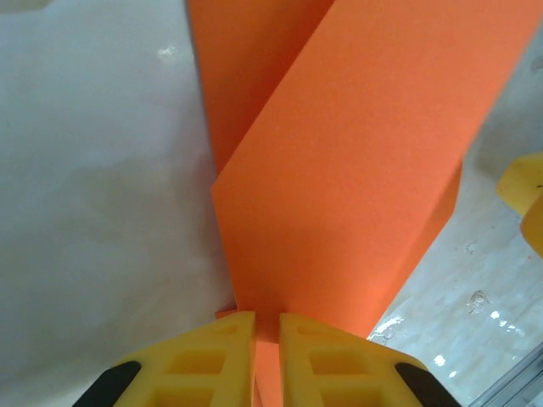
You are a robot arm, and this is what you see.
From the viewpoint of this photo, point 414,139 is 0.103 meters away.
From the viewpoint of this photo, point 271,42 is 0.078 meters away.
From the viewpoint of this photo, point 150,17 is 0.064 meters away.
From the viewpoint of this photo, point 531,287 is 0.202 meters away.
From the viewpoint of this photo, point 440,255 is 0.142 meters away.
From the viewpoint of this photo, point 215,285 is 0.094 meters away.
